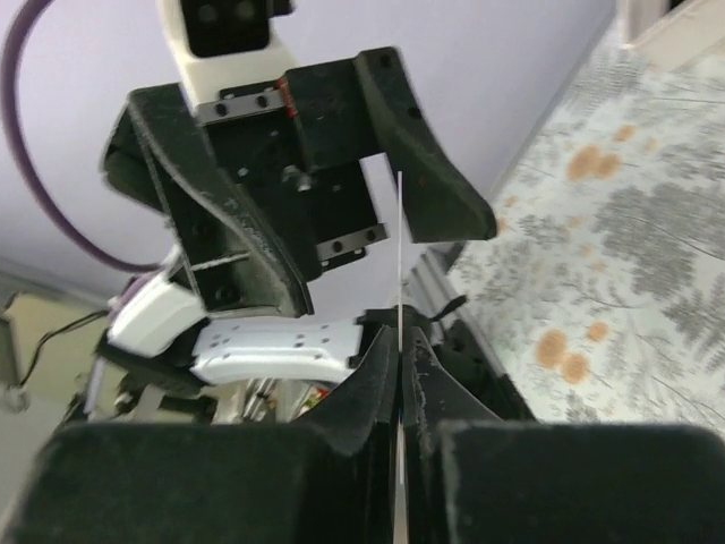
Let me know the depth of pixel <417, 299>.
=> 765 millimetres
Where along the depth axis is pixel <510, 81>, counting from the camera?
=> 708 millimetres
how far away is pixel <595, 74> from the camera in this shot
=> 581 millimetres
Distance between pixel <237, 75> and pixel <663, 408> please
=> 357 millimetres
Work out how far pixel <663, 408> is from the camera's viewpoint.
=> 340 millimetres
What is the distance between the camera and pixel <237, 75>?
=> 247 millimetres
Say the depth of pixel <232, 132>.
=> 243 millimetres
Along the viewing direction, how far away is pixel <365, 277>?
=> 826 millimetres
